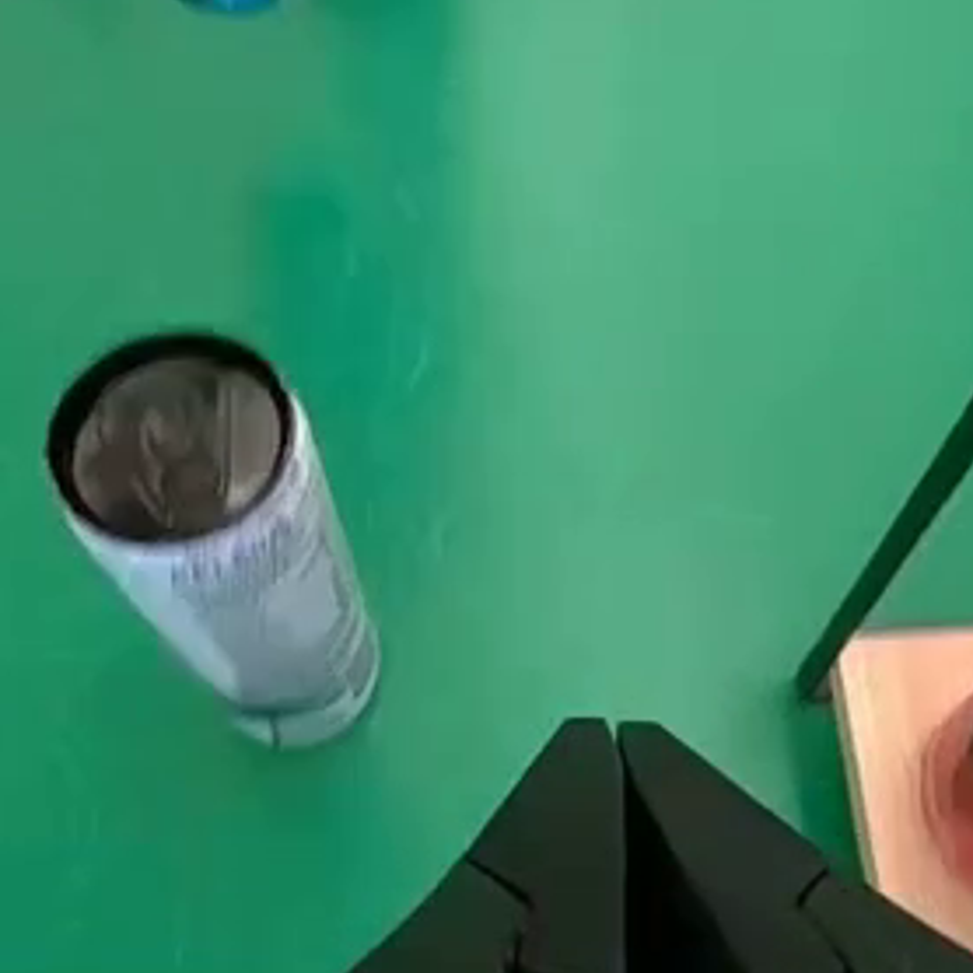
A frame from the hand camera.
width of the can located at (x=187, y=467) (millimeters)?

Looks like 51mm.

